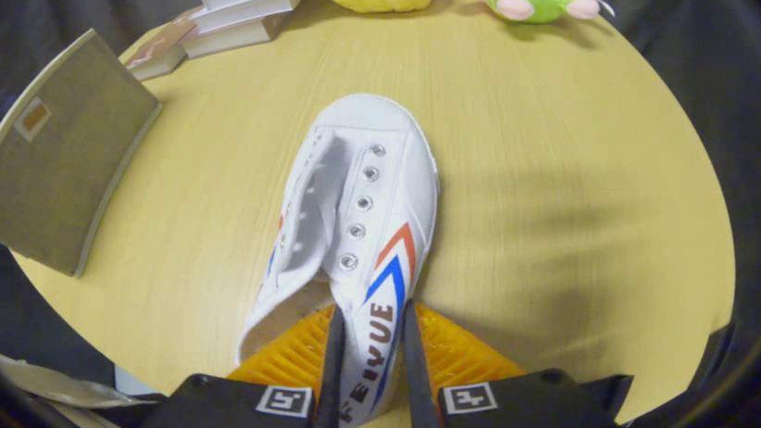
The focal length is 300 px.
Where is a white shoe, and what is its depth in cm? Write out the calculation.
Pixel: (364, 189)
Endpoints: (277, 237), (416, 279)
Span in the image = √((416 − 277)² + (279 − 237)²) = 145 px
True span ≈ 7.4 cm
Distance from the camera = focal length × true span ÷ span in the image = 300 × 7.4 ÷ 145 = 15.3 cm
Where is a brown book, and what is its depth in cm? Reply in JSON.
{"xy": [158, 55], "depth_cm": 35.3}
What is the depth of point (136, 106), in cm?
27.7
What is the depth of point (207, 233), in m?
0.222
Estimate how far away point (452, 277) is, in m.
0.180
